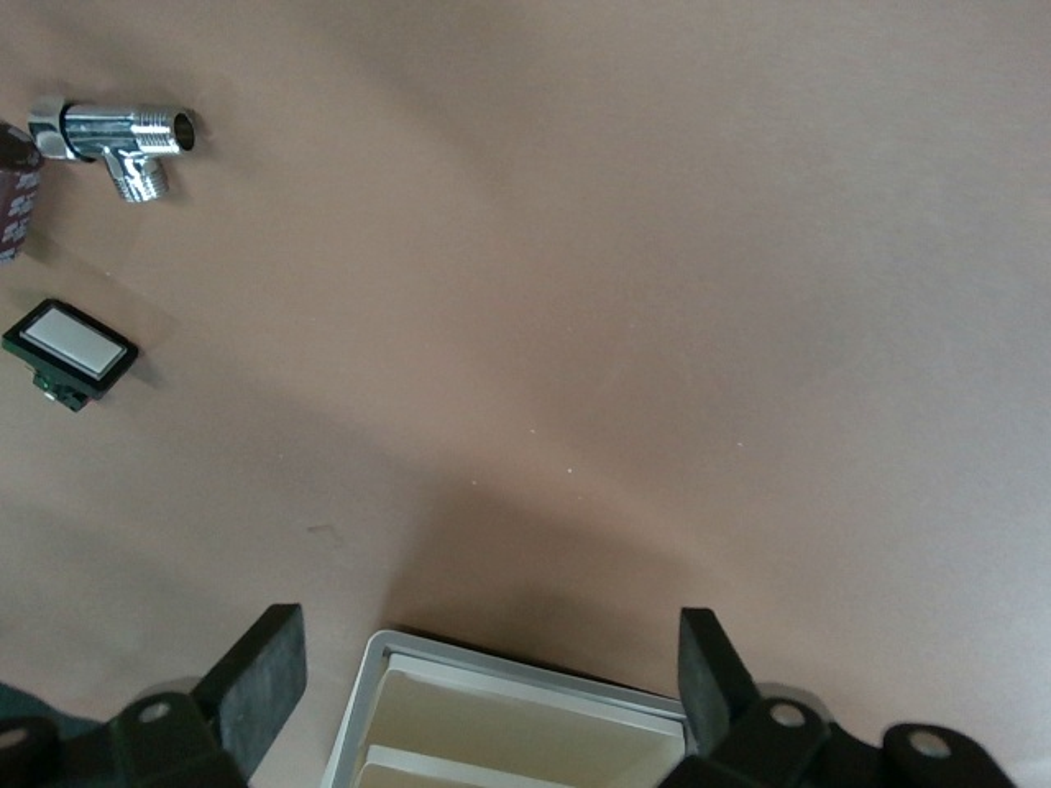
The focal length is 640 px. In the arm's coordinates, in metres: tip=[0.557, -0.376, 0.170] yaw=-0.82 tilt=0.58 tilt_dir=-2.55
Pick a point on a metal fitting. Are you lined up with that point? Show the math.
Metal fitting: pixel (128, 138)
Spot straight below the gripper: (543, 305)
Offset right in the picture ≈ -0.164 m
Offset up in the picture ≈ 0.082 m
Picture right, in the arm's axes = (cos(yaw), sin(yaw)) = (cos(-0.82), sin(-0.82)) = (0.682, -0.731)
Picture up, in the arm's axes = (-sin(yaw), cos(yaw)) = (0.731, 0.682)
Move = offset right × picture right + offset up × picture up = -0.164 × (0.682, -0.731) + 0.082 × (0.731, 0.682) = (-0.052, 0.176) m
Target = tip + move = (0.557, -0.376) + (-0.052, 0.176) = (0.505, -0.200) m
Distance to move = √((-0.052)² + 0.176²) = 0.184 m
Lined up (within 0.02 m)? 0.184 ≥ 0.02, so no
